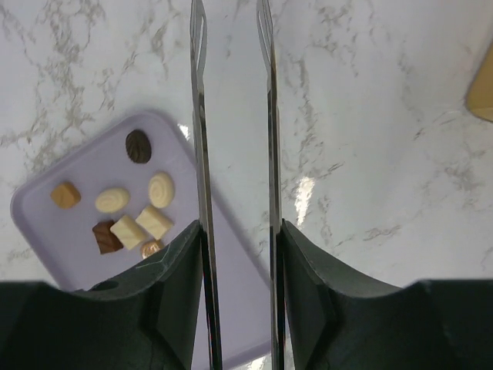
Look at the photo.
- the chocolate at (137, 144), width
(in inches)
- approximately 1.0 inches
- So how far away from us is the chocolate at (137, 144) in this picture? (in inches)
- approximately 12.3 inches
